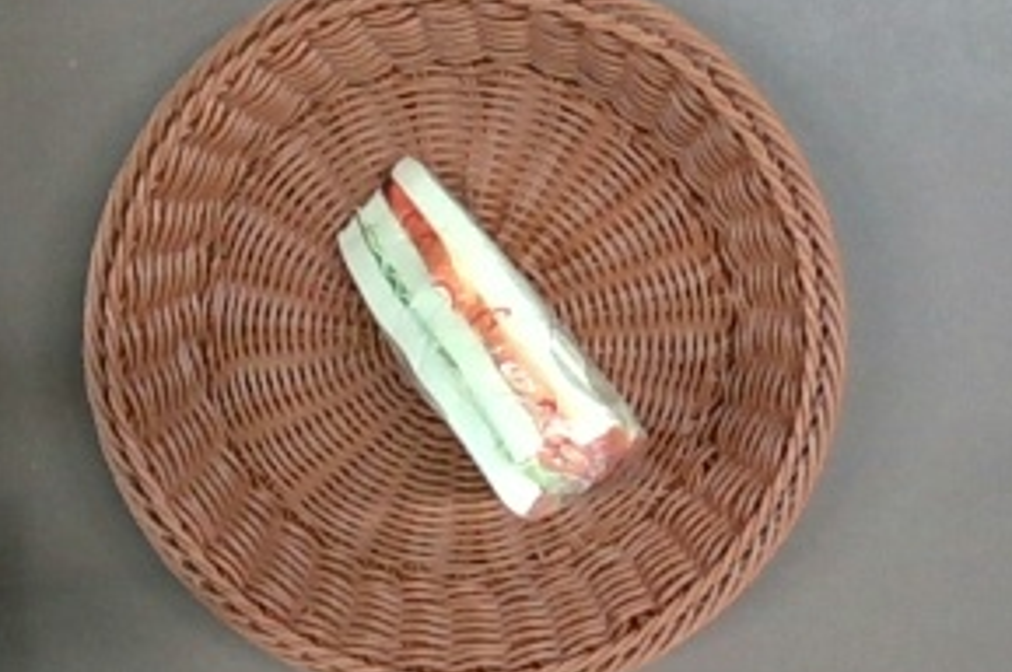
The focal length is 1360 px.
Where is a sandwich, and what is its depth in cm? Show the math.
Position in the image: (481, 344)
Opposite edges: (418, 381), (533, 295)
Size in pixels = √((533 − 418)² + (381 − 295)²) = 144 px
Physical size ≈ 5.1 cm
Depth = focal length × physical size / size in pixels = 1360 × 5.1 / 144 = 48.2 cm
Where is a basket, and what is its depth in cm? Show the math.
Position in the image: (194, 491)
Opposite edges: (85, 330), (845, 330)
Size in pixels = 845 − 85 = 760 px
Physical size ≈ 29.1 cm
Depth = focal length × physical size / size in pixels = 1360 × 29.1 / 760 = 52.1 cm
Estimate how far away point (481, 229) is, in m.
0.50
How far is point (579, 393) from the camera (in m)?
0.46
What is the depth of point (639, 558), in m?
0.57
